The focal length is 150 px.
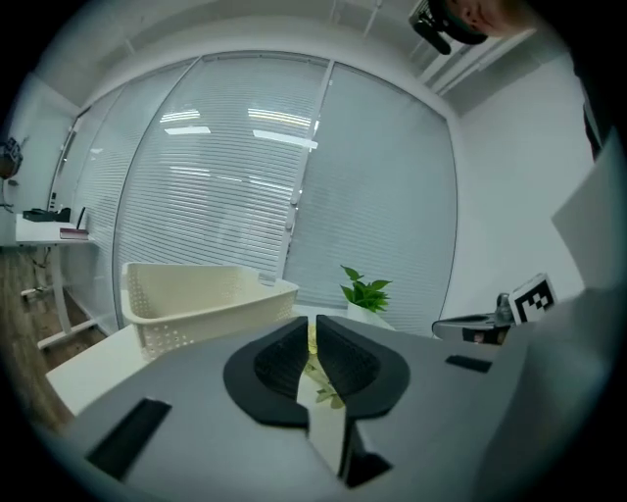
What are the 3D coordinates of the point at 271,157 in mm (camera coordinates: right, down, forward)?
(-191, -419, 609)

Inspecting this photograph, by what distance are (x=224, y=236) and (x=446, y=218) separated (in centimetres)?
129.9

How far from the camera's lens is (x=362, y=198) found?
2.239 ft

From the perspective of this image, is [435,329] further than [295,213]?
No

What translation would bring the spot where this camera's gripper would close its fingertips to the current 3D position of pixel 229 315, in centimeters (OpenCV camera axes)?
(-13.5, 4.9, 8.6)

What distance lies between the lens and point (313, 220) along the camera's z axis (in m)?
0.647

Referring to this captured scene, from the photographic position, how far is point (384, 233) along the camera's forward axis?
70.4 centimetres

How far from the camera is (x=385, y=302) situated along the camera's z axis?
440 millimetres

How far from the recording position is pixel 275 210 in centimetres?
61.6

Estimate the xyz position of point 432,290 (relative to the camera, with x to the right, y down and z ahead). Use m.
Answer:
(0.761, 0.275, 0.775)

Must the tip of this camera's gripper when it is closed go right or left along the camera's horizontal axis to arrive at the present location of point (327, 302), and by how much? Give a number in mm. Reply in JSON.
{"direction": "right", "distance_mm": 59}

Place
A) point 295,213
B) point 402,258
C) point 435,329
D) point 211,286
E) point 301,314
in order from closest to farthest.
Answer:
point 435,329 < point 211,286 < point 301,314 < point 295,213 < point 402,258

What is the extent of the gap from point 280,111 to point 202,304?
0.936 metres

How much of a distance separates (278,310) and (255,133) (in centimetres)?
78.3

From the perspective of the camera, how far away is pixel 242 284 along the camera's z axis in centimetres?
46.1

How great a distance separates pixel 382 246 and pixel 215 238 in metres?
0.790

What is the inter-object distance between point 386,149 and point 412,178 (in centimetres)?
23.2

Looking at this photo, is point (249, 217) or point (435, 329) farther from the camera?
point (249, 217)

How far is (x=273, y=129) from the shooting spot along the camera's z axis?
23.85 inches

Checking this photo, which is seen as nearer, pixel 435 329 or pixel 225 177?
pixel 435 329

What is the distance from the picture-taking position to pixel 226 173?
580 millimetres

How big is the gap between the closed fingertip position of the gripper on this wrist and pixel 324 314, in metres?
0.520

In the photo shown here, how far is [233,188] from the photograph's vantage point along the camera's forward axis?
0.588m

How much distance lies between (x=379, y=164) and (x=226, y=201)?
0.785 metres

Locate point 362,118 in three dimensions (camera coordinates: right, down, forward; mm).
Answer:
(290, -759, 676)

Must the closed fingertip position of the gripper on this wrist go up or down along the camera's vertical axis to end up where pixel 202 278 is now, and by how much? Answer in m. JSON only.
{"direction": "down", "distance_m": 0.035}

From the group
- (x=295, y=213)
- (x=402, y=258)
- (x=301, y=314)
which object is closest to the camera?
(x=301, y=314)
